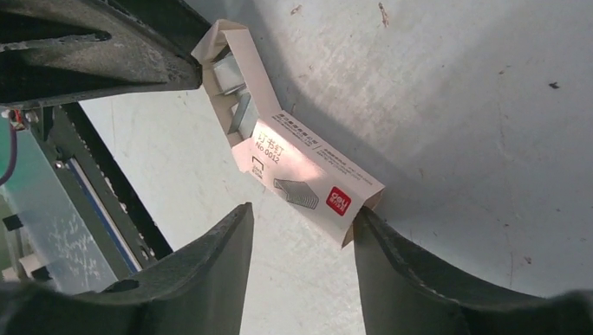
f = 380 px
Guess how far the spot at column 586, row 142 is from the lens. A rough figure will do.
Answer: roughly 9 centimeters
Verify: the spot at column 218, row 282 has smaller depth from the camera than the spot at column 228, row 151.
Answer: yes
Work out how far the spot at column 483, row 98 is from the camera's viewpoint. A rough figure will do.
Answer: roughly 11 centimeters
